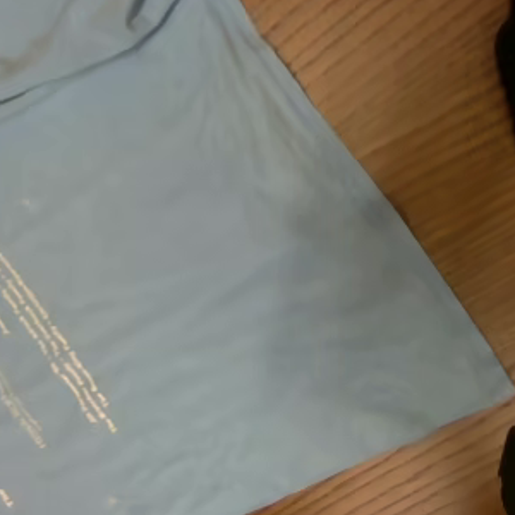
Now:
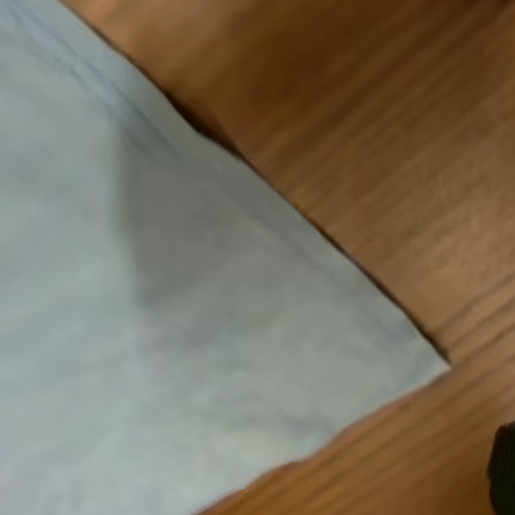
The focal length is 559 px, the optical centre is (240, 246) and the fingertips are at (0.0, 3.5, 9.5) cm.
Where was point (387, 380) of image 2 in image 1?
[474, 395]
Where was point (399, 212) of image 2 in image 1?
[496, 287]
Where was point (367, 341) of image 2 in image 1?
[465, 364]
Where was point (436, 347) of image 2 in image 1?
[509, 376]
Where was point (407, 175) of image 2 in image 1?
[503, 266]
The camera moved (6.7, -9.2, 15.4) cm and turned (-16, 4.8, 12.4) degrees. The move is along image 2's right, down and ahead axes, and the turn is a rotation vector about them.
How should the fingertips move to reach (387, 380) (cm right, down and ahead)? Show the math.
In image 1: (474, 395)
Lens distortion: small
Without the rotation = (474, 395) rotated by (16, -4.8, -12.4) degrees = (425, 189)
Shift in y = 189 − 380 = -191 px
Pixels from centre = 189 − 246 = -57 px
Depth = (focal length × move down − pixels from centre × move ahead) ÷ shift = (559 × (-9.2) − (-57) × 15.4) ÷ (-191) = (-5142.8 − (-877.8)) ÷ (-191) = -4265 ÷ (-191) = 22.3 cm
Right of the camera = (x − centre x) × depth ÷ focal length = (387 − 240) × 22.3 ÷ 559 = 5.9 cm
Down from the camera = (y − centre y) × depth ÷ focal length = (380 − 246) × 22.3 ÷ 559 = 5.3 cm
Offset = (right, down, depth) − fingertips = (5.9, 5.3, 22.3) − (0.0, 3.5, 9.5) = (5.9, 1.8, 12.8) cm
Between the fingers? no
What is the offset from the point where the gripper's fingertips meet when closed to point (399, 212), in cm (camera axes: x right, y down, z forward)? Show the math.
In image 1: (496, 287)
Lens distortion: small
Without the rotation = (496, 287) rotated by (16, -4.8, -12.4) degrees = (434, 80)
Shift in y = 80 − 212 = -132 px
Pixels from centre = 80 − 246 = -166 px
Depth = (focal length × move down − pixels from centre × move ahead) ÷ shift = (559 × (-9.2) − (-166) × 15.4) ÷ (-132) = (-5142.8 − (-2556.4)) ÷ (-132) = -2586.4 ÷ (-132) = 19.6 cm
Right of the camera = (x − centre x) × depth ÷ focal length = (399 − 240) × 19.6 ÷ 559 = 5.6 cm
Down from the camera = (y − centre y) × depth ÷ focal length = (212 − 246) × 19.6 ÷ 559 = -1.2 cm
Offset = (right, down, depth) − fingertips = (5.6, -1.2, 19.6) − (0.0, 3.5, 9.5) = (5.6, -4.7, 10.1) cm
Between the fingers? no
